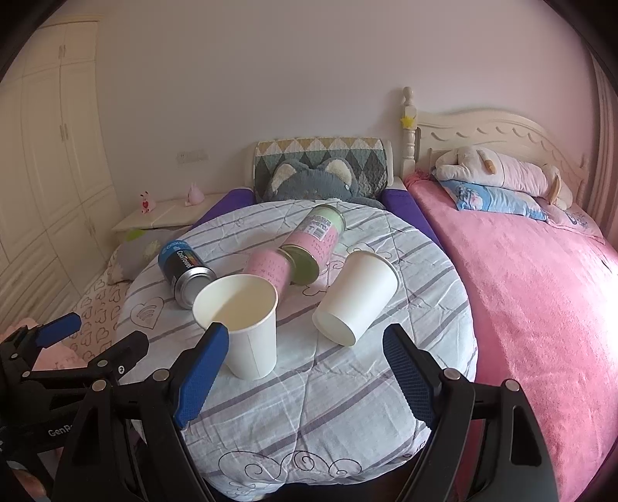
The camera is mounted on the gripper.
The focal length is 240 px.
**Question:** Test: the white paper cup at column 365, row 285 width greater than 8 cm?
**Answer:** no

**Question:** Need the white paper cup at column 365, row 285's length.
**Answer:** 10.3 cm

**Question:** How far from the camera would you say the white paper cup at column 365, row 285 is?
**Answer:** 23.6 cm

